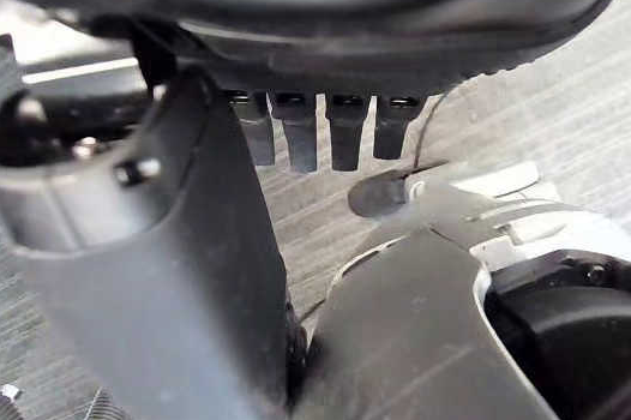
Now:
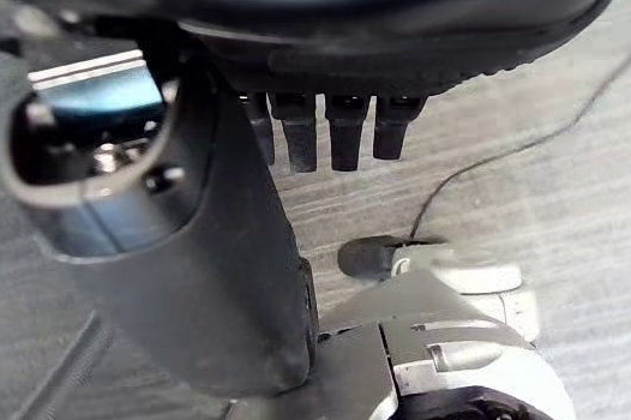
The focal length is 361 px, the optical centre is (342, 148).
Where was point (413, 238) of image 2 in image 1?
[417, 166]
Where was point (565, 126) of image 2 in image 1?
hidden
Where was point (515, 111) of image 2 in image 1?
hidden
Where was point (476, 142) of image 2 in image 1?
hidden
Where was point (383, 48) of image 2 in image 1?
on the gripper
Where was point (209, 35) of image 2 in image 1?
on the gripper
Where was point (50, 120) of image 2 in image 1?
on the gripper
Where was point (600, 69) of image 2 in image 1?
out of view
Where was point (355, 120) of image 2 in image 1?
on the gripper
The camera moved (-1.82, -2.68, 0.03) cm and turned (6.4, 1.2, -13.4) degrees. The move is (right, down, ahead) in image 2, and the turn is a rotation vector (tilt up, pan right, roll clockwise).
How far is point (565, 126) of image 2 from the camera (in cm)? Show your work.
Match in image 1: hidden, so can't triangulate
Estimated depth: about 58.5 cm
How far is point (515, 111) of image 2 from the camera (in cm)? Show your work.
Match in image 1: hidden, so can't triangulate
Estimated depth: about 59.6 cm
